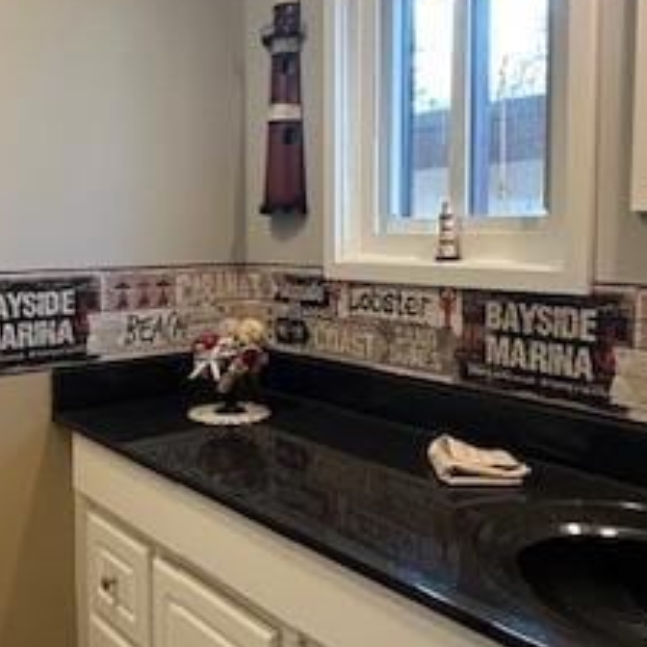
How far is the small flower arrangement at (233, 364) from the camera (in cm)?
185.1
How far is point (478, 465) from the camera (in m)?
1.382
